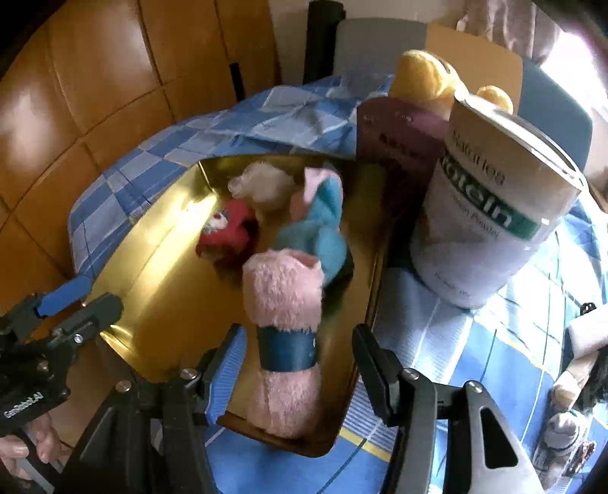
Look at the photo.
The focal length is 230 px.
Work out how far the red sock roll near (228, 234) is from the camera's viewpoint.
8.6 inches
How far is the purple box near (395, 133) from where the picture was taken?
7.6 inches
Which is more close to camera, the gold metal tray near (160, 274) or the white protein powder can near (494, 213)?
the white protein powder can
